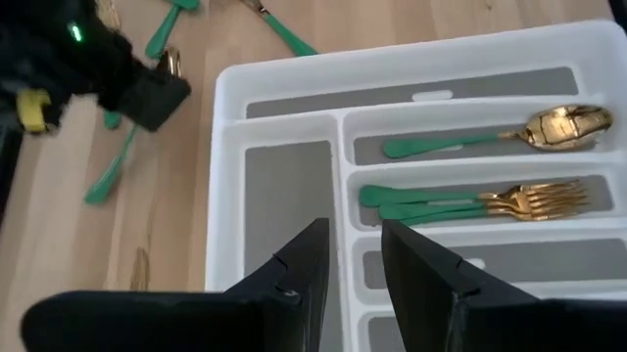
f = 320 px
Q: In this image, which is closer: the spoon seen at (509, 134) or point (91, 89)?
A: Between the spoon seen at (509, 134) and point (91, 89), the one that comes first in depth is point (91, 89).
Q: I'm checking: point (440, 214) further than 14 cm from the camera?
A: yes
Q: quick q: point (393, 325) under 14 cm from the cam?
A: no
Q: If you stretched a string from the spoon seen at (509, 134) straight to point (194, 253), how long would it be?
A: A straight line from the spoon seen at (509, 134) to point (194, 253) would be 34.3 cm long.
Q: Depth estimate for point (185, 246), please.
A: Point (185, 246) has a depth from the camera of 33.4 cm.
Q: In terms of distance to the camera, which is greater: point (535, 249) or point (194, 253)?
A: Checking point (535, 249) against point (194, 253), the farther from the camera turns out to be point (194, 253).
Q: How far does point (548, 213) lie from the point of view of this shot?
A: From the viewpoint of this photo, point (548, 213) is 28.0 cm away.
Q: Measure how far point (440, 214) and point (548, 213) are from each other.
A: The actual distance between point (440, 214) and point (548, 213) is close to 9.2 cm.
